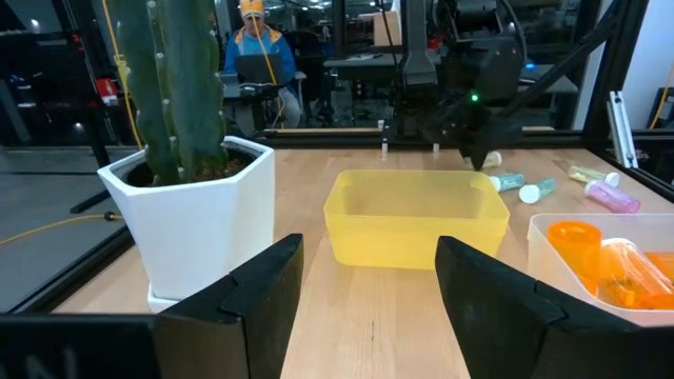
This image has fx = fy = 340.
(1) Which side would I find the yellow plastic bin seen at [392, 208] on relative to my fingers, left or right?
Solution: It's right for the yellow plastic bin seen at [392, 208].
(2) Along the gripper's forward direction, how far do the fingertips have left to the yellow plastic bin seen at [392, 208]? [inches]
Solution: 13.4 inches along the approach axis.
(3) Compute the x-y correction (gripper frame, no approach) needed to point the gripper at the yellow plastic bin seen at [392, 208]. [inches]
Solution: The in-plane displacement from the gripper axis to the yellow plastic bin seen at [392, 208] amounts to 2.4 inches to the right and 5.0 inches down.
